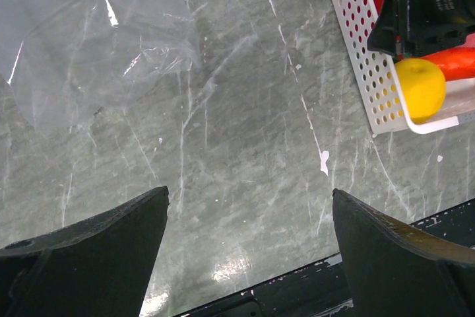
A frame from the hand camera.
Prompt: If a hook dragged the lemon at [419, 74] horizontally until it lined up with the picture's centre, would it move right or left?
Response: Left.

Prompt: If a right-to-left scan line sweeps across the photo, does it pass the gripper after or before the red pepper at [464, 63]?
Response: After.

